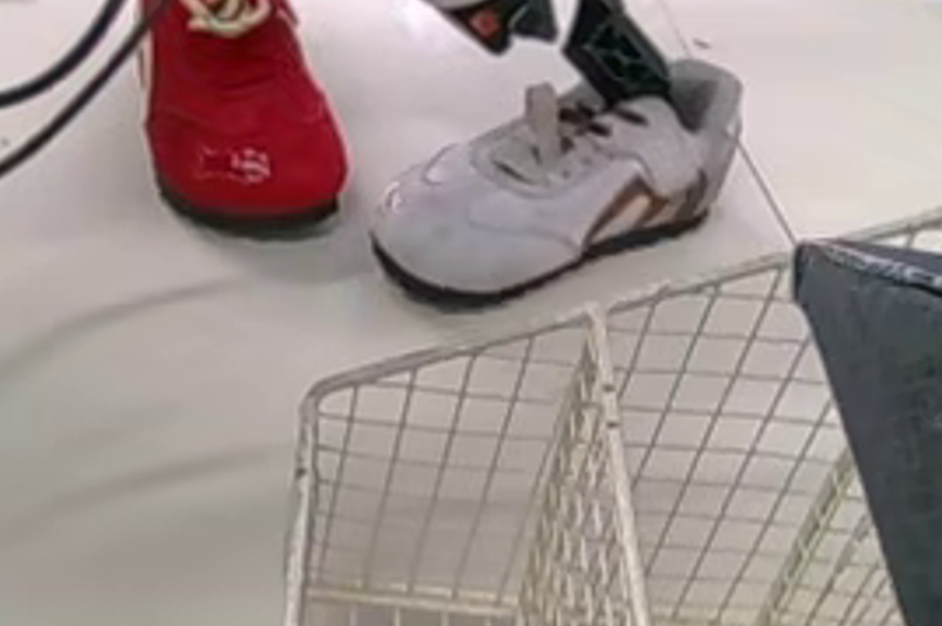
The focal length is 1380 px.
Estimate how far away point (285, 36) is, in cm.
55.2
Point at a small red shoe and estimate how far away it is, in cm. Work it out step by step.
Location: (250, 152)
Endpoints: (147, 119), (301, 61)
Span in pixels = √((301 − 147)² + (119 − 61)²) = 165 px
True span ≈ 6.6 cm
Depth = focal length × true span ÷ span in pixels = 1380 × 6.6 ÷ 165 = 55.2 cm
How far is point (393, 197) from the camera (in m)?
0.540
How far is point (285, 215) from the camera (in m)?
0.532
